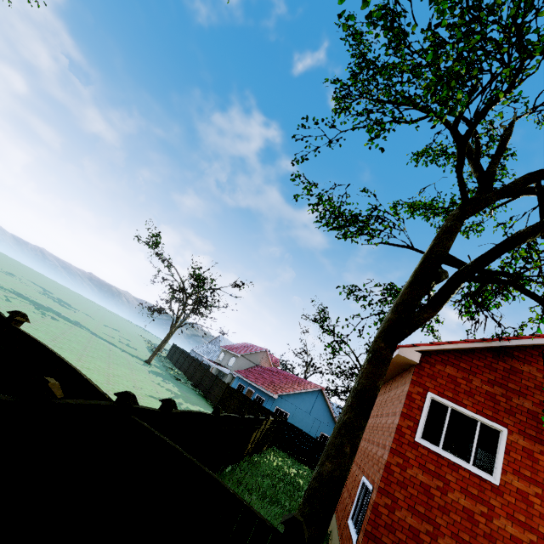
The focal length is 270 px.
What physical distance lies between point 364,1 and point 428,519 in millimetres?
12820

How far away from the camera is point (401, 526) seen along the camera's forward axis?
677 centimetres

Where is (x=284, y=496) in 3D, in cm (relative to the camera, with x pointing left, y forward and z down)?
(-55, 1205, 996)

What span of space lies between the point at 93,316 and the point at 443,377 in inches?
2119

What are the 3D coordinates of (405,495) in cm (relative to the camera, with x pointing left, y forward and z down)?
(-344, 703, 579)

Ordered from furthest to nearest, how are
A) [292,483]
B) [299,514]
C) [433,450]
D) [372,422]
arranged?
[292,483] → [372,422] → [433,450] → [299,514]

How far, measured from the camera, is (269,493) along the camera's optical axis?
38.9ft

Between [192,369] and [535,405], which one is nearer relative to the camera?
[535,405]

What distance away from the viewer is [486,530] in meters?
6.50

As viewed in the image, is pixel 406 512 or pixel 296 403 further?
pixel 296 403

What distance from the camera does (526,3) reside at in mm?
5934

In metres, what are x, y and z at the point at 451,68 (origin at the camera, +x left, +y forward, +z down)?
(-3.47, 5.25, -3.93)

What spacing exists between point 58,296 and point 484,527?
59.2 metres

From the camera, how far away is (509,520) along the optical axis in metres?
6.53

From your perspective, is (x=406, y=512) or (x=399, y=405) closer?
(x=406, y=512)

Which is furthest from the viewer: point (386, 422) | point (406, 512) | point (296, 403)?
point (296, 403)

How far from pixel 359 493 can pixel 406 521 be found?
2510 mm

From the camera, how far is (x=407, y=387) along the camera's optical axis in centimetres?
833

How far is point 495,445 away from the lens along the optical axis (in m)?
7.33

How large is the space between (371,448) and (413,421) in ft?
10.2

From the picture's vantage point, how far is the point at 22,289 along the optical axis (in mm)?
31531

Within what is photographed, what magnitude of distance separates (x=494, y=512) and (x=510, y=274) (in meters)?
5.86

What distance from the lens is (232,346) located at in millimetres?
51469
